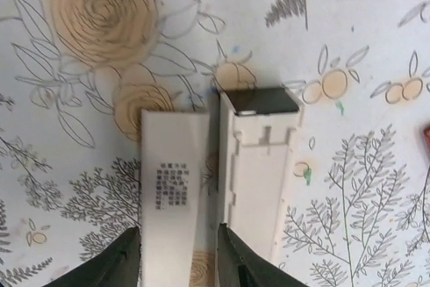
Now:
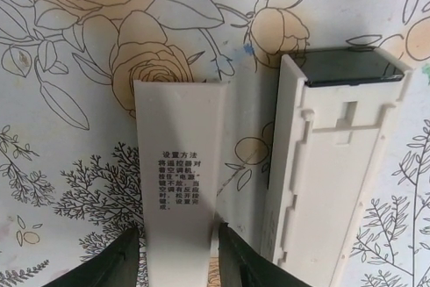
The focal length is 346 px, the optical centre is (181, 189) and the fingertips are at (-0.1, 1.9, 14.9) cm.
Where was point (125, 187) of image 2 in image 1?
[120, 193]
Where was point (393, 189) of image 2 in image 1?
[326, 192]
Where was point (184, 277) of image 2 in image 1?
[171, 271]
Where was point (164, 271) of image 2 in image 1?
[155, 266]
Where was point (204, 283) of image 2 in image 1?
[188, 276]
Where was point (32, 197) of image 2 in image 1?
[43, 203]
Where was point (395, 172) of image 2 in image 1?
[326, 179]
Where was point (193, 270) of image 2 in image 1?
[179, 264]
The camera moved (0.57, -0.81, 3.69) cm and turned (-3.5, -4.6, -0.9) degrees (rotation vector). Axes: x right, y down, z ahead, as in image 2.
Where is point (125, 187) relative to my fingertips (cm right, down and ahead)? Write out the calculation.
In image 1: (120, 193)
Lens distortion: small
With the camera's turn undone = (120, 193) rotated by (3.5, 4.6, 0.9) degrees = (148, 171)
Disparity in x = 148 - 125 = 23 px
Pixels from centre = 148 - 181 = -33 px
Depth = (focal length × move right - pixels from centre × move ahead) / disparity = (346 × 0.57 - (-33) × 3.69) / 23 = (197.22 - (-121.77)) / 23 = 318.99 / 23 = 13.9 cm
Right of the camera = (x - centre x) × depth / focal length = (125 - 181) × 13.9 / 346 = -2.2 cm
Down from the camera = (y - centre y) × depth / focal length = (187 - 189) × 13.9 / 346 = -0.1 cm
From the fingertips = (right, down, depth) - fingertips = (-2.2, -0.1, 13.9) - (-0.1, 1.9, 14.9) = (-2.1, -2.0, -1.0) cm
Between the fingers? no
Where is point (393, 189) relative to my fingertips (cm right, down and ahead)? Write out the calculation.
In image 1: (326, 192)
Lens distortion: small
With the camera's turn undone = (326, 192) rotated by (3.5, 4.6, 0.9) degrees = (360, 173)
Disparity in x = 360 - 393 = -33 px
Pixels from centre = 360 - 181 = 179 px
Depth = (focal length × move right - pixels from centre × move ahead) / disparity = (346 × 0.57 - 179 × 3.69) / (-33) = (197.22 - 660.51) / (-33) = -463.29 / (-33) = 14.0 cm
Right of the camera = (x - centre x) × depth / focal length = (393 - 181) × 14.0 / 346 = 8.6 cm
Down from the camera = (y - centre y) × depth / focal length = (189 - 189) × 14.0 / 346 = 0.0 cm
From the fingertips = (right, down, depth) - fingertips = (8.6, 0.0, 14.0) - (-0.1, 1.9, 14.9) = (8.7, -1.9, -0.9) cm
Between the fingers? no
